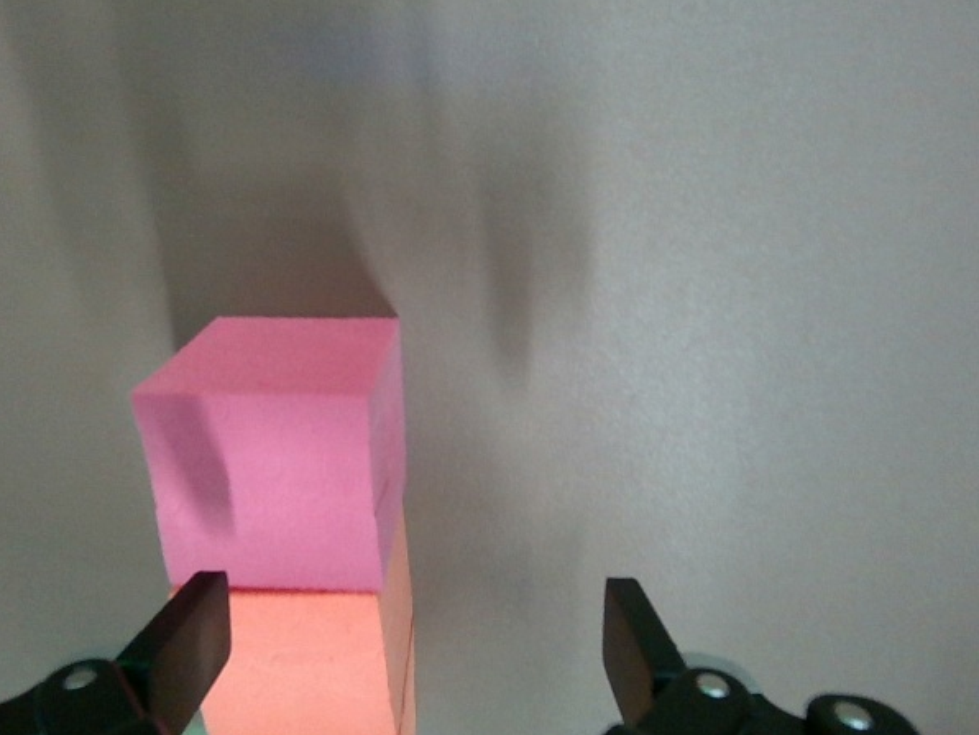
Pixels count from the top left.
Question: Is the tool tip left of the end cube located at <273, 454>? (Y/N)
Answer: N

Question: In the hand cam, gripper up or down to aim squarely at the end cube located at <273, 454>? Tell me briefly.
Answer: It's up.

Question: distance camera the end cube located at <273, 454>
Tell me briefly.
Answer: About 16 cm.

